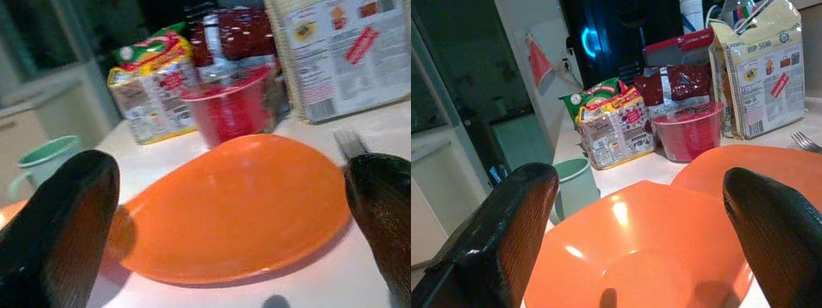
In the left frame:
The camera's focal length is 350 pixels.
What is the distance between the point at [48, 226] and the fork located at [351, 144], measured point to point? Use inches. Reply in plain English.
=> The point at [48, 226] and the fork located at [351, 144] are 13.7in apart.
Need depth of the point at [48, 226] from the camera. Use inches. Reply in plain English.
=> From the lens, the point at [48, 226] is about 2.5in away.
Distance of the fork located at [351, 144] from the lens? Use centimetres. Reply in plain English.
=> The camera is separated from the fork located at [351, 144] by 36.2cm.
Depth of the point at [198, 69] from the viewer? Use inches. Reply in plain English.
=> From the viewpoint of this photo, the point at [198, 69] is 21.1in away.
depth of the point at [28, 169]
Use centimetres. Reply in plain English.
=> The camera sees the point at [28, 169] at a depth of 42.9cm.
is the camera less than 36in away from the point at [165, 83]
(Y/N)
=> Y
